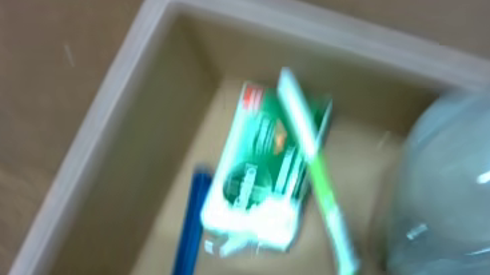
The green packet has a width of 54 mm.
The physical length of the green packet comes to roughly 80 mm.
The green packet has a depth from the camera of 252 mm.
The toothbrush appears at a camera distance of 249 mm.
